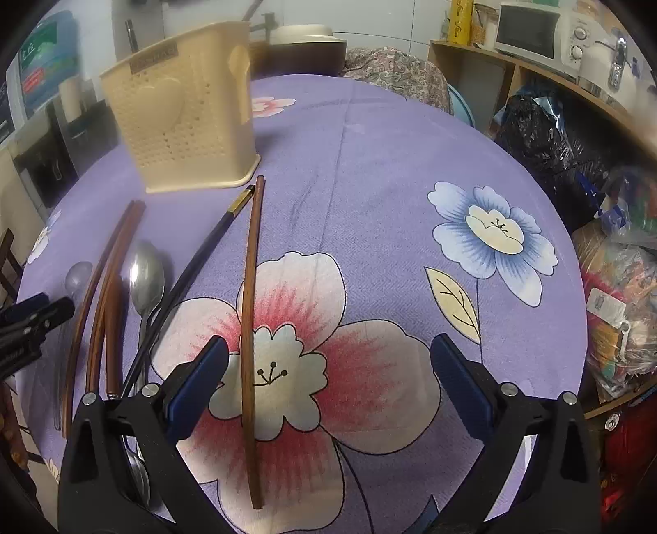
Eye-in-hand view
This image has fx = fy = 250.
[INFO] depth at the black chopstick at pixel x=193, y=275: 15.8 cm.
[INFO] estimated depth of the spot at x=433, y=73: 59.8 cm.
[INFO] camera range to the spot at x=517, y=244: 18.1 cm.
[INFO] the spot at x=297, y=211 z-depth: 19.8 cm.
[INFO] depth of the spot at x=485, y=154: 28.9 cm.
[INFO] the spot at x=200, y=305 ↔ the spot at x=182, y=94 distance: 16.6 cm.
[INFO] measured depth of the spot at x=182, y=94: 14.2 cm.
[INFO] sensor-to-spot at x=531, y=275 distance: 16.1 cm.
